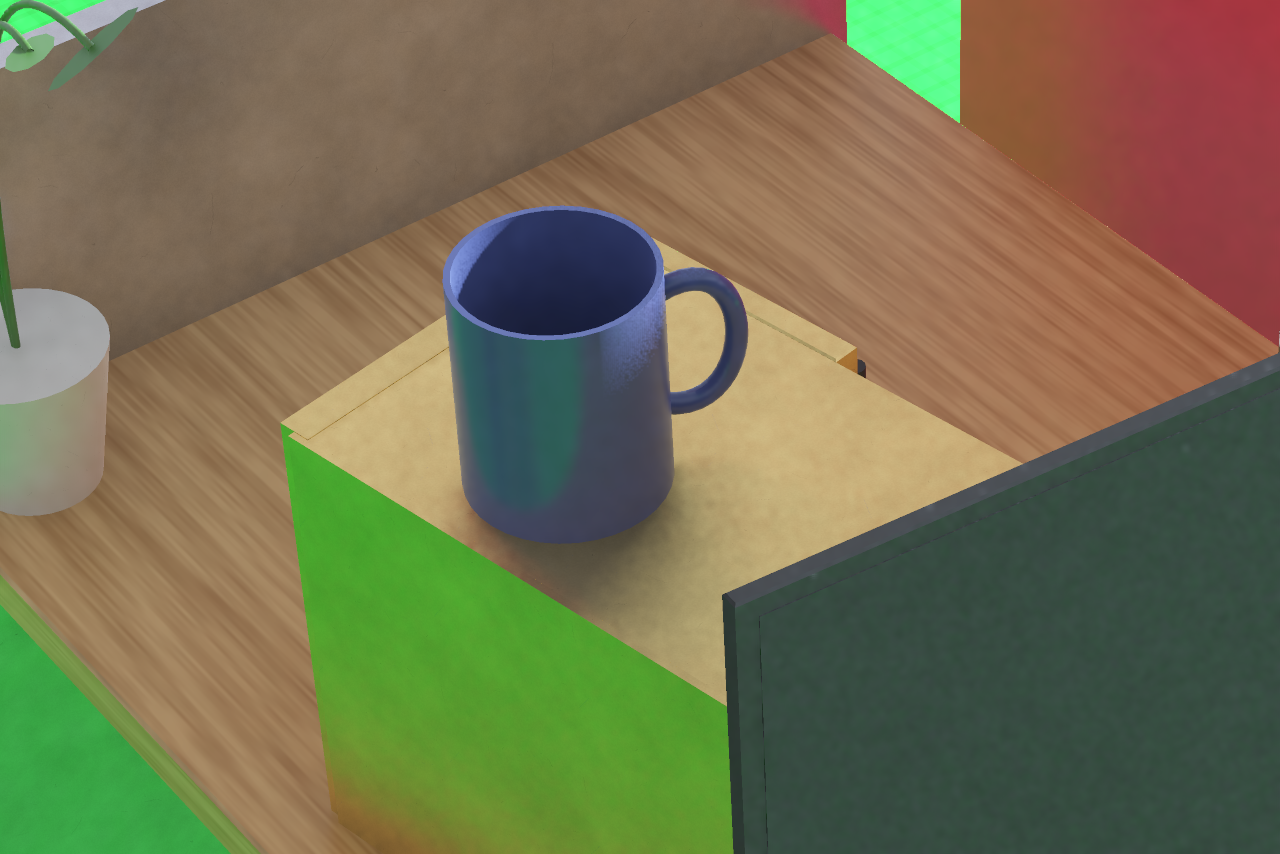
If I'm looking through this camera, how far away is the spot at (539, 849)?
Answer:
1.79 m
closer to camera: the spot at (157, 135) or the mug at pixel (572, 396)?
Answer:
the mug at pixel (572, 396)
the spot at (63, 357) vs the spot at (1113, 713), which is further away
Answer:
the spot at (63, 357)
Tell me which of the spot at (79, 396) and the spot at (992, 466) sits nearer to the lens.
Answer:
the spot at (992, 466)
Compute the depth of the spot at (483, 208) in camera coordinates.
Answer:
2.29 m
